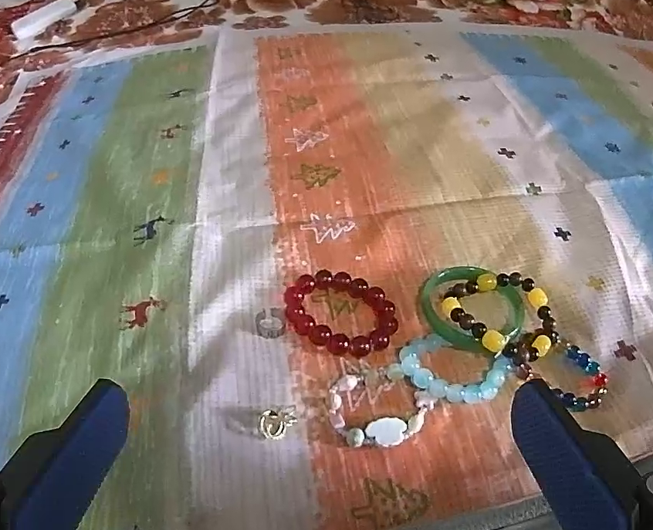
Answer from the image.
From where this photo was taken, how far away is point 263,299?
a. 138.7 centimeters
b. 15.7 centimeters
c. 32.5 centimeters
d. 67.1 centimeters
c.
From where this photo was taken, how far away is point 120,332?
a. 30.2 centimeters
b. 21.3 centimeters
a.
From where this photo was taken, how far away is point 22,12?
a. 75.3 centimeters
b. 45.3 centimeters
a.
